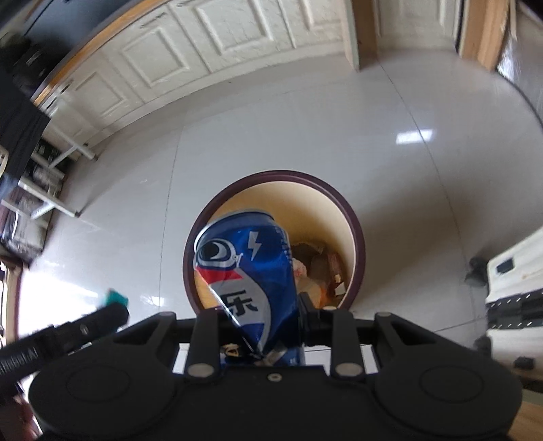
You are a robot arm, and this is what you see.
Looking at the blue aluminium can @ (247, 267) and the point at (196, 36), what sits nearer the lens is the blue aluminium can @ (247, 267).
Of the point at (248, 153) and the point at (305, 282), the camera is farther from the point at (248, 153).
The camera depth at the point at (434, 81) is 62.1 cm.
The point at (202, 352) is at a depth of 6.6 cm.
